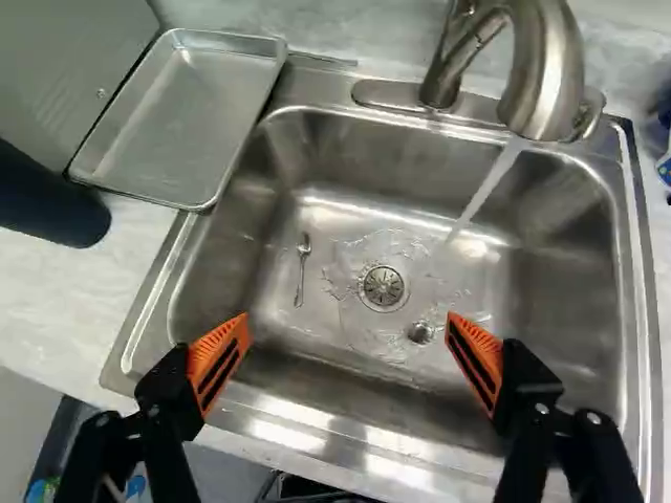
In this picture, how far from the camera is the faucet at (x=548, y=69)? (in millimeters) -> 149 mm
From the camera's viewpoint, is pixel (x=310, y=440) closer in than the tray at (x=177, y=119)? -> yes
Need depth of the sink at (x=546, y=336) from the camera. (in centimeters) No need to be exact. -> 36 cm
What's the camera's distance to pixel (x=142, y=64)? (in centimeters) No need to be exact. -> 38 cm
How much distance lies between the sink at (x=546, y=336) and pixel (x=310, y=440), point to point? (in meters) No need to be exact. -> 0.36 m
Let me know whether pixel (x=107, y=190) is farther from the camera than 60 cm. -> no
